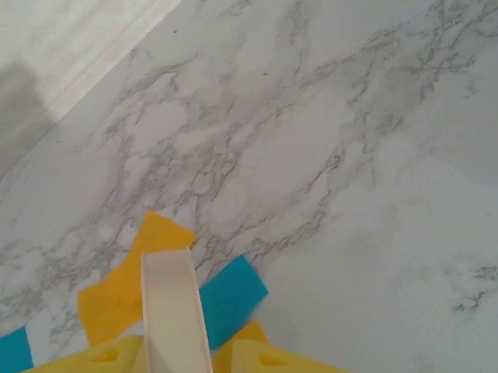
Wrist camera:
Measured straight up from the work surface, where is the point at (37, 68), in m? It's 0.056 m up.
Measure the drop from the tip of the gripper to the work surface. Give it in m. The drop is 0.159 m.
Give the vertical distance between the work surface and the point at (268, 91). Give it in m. Its height is 0.000 m.
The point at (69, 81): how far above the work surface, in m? Its height is 0.023 m.
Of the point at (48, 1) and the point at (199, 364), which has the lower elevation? It's the point at (48, 1).
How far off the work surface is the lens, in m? The camera is at 0.245 m.
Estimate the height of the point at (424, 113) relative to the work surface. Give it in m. It's 0.000 m up.
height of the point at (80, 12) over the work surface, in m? It's 0.063 m up.
